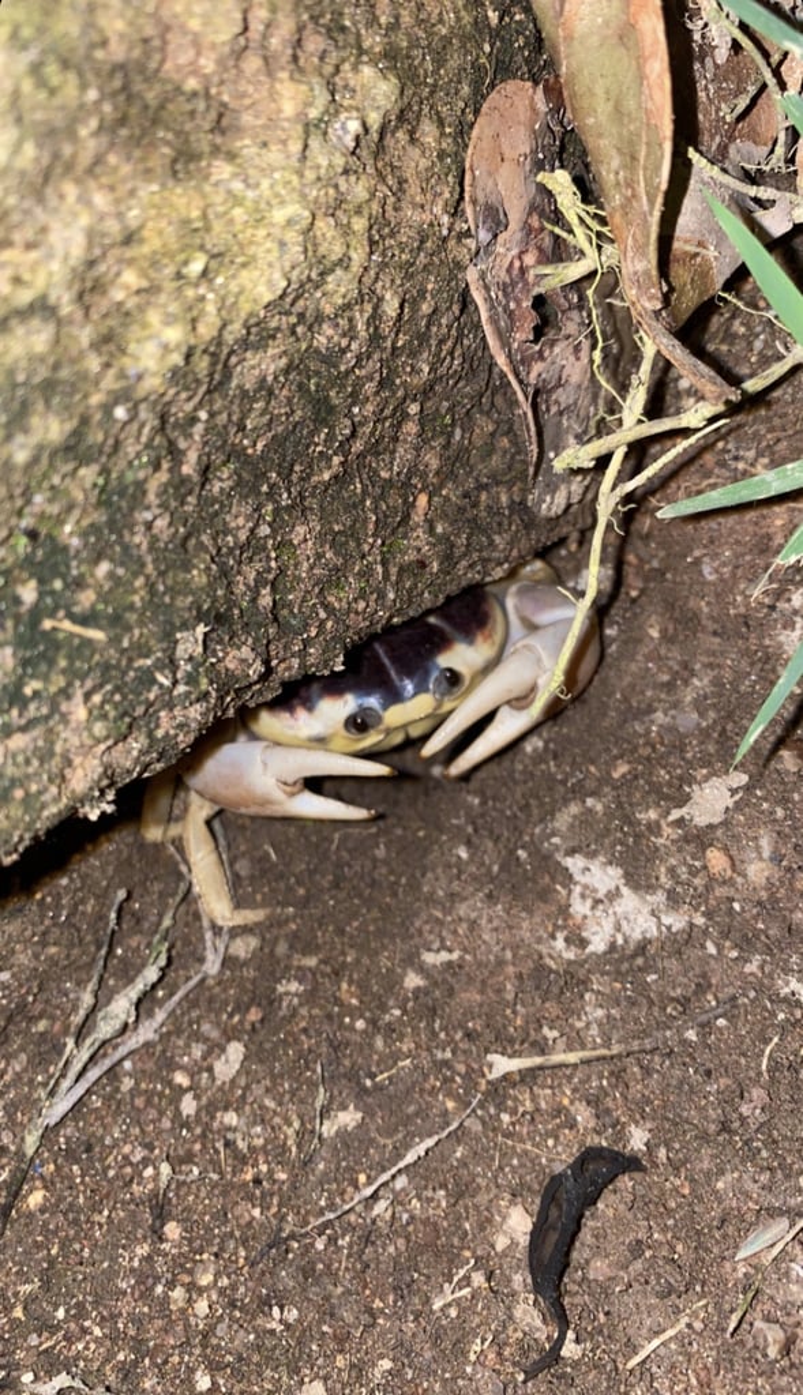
- the crab depth value: 28.9 cm
- the dry stick on ground located at (603, 1052) z distance from camera: 23.5 cm
